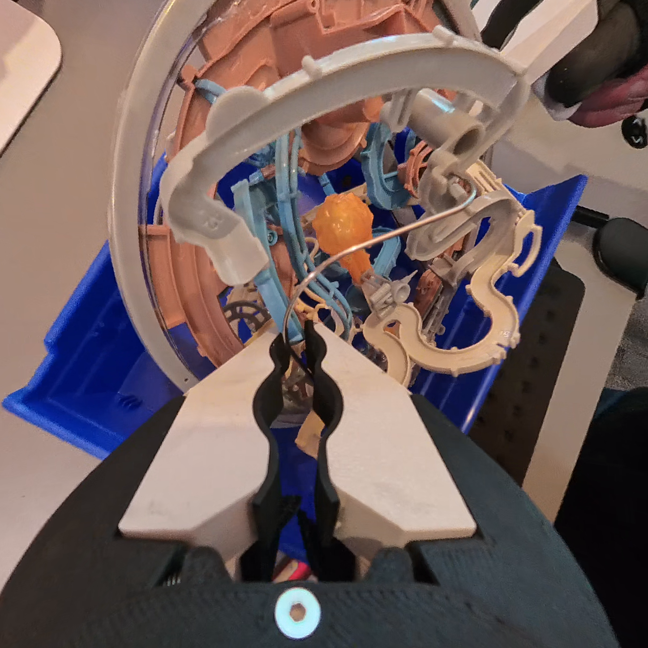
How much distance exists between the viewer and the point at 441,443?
80 millimetres

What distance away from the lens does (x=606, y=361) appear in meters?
0.355

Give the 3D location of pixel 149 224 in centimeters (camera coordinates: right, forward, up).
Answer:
(-6.1, 12.6, 3.3)

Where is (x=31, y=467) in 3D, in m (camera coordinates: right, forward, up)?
(-0.208, 0.231, -0.103)

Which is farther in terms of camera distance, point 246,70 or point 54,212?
point 54,212

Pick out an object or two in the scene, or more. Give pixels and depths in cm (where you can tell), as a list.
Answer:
- black perforated mat (531, 375): 30.6 cm
- grey ring (131, 194)
- blue bin (89, 352): 19.2 cm
- thin metal wire (384, 237)

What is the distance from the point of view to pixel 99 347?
0.198 metres

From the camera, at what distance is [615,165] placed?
0.393 metres

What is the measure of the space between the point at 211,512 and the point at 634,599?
1.283 ft

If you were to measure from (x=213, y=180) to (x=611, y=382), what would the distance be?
1.898 m

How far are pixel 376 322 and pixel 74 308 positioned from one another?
0.141 metres

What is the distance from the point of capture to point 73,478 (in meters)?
0.236

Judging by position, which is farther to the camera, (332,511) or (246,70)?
(246,70)

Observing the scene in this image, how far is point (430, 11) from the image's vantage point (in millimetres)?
143

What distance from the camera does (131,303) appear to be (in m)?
0.125

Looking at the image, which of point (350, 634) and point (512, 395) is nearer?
point (350, 634)

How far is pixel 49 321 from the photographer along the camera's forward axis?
251 mm

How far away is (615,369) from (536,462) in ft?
5.248
